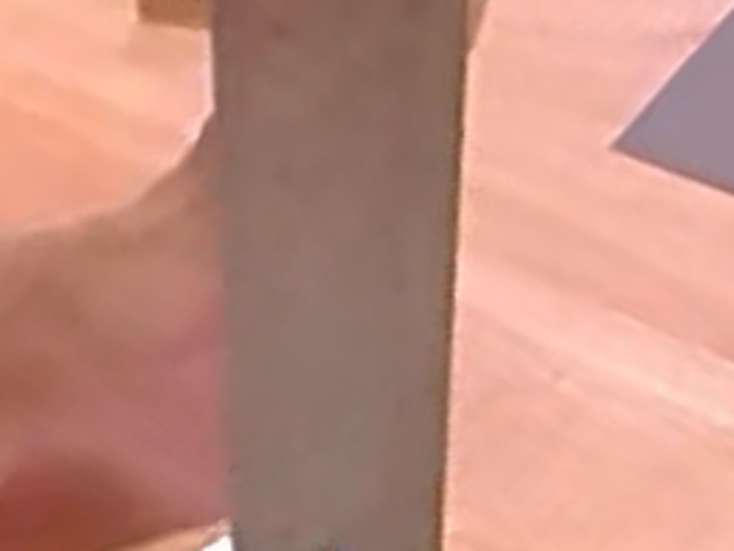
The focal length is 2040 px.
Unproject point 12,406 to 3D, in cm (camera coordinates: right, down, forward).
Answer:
(-10.3, 3.8, 59.0)

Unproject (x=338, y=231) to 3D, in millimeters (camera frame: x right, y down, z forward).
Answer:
(-5, -8, 387)

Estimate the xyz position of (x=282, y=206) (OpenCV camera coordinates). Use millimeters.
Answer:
(-16, -13, 384)

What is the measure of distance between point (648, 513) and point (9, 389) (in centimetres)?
20.5

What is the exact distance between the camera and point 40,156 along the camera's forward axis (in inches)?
31.21

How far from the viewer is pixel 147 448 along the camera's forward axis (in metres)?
0.663

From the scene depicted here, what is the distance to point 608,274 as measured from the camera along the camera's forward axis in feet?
2.445

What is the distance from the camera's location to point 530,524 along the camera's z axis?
25.25 inches

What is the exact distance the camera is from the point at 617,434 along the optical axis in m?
0.668

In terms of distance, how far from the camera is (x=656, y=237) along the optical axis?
765mm

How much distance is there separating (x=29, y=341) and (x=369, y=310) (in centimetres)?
21.5

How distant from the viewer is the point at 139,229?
59.7cm

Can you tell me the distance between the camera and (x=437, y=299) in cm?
39.7

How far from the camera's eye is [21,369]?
588 mm
